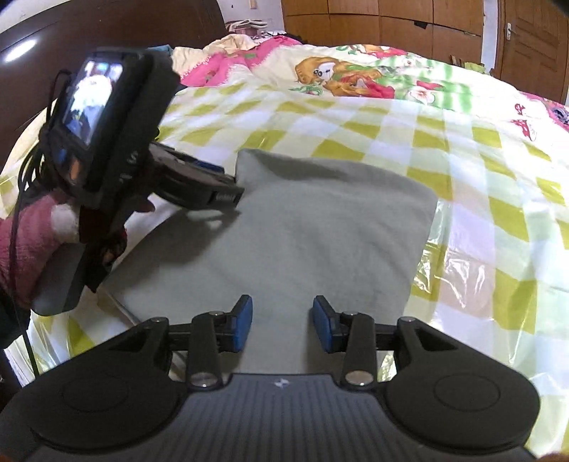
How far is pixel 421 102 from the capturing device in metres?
0.421

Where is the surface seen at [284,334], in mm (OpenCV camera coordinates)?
(2, 54, 141)

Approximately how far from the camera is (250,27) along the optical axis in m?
1.209

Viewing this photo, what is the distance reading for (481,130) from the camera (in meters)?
0.344

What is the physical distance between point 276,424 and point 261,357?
0.316 ft

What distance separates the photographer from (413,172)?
0.874ft

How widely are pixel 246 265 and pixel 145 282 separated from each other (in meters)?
0.075

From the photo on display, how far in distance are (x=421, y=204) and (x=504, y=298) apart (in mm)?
114

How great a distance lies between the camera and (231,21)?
1.218 metres

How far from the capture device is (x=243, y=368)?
0.130m

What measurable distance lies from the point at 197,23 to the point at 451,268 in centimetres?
144.5

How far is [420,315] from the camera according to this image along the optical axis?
0.159 m

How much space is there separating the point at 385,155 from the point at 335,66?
46.8 centimetres

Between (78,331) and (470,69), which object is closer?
(78,331)

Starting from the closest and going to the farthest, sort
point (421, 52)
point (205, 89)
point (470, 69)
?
point (205, 89) → point (470, 69) → point (421, 52)

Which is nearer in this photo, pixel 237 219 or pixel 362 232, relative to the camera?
pixel 362 232

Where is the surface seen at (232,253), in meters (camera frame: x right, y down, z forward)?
(-0.033, 0.010, 0.181)

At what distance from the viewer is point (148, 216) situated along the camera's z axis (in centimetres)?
24.8

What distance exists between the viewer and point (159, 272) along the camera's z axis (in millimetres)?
173

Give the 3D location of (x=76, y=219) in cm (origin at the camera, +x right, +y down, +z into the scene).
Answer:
(-11.9, -1.1, 12.0)

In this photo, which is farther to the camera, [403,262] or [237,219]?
[237,219]

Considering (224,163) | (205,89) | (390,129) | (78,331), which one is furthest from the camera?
(205,89)

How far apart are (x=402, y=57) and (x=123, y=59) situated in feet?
3.178
